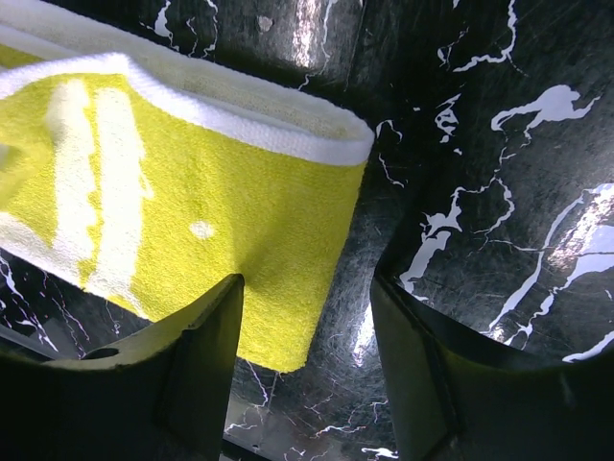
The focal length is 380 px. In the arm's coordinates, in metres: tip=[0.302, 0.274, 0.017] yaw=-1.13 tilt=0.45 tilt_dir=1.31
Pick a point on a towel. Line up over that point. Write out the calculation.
Towel: pixel (163, 172)
Where the gripper would land: (306, 283)
Error right in the picture ~ -0.053 m
Error up in the picture ~ 0.043 m
Picture right, in the arm's axes = (cos(yaw), sin(yaw)) = (cos(-1.13), sin(-1.13)) = (0.427, -0.904)
Picture up, in the arm's axes = (-sin(yaw), cos(yaw)) = (0.904, 0.427)
Move = error right * picture right + error up * picture up = -0.053 * (0.427, -0.904) + 0.043 * (0.904, 0.427) = (0.016, 0.066) m
New position = tip + move = (0.302, 0.274) + (0.016, 0.066) = (0.318, 0.340) m
Length of the move = sqrt(0.016**2 + 0.066**2) = 0.068 m
Lined up already (within 0.02 m)? 0.068 >= 0.02, so no
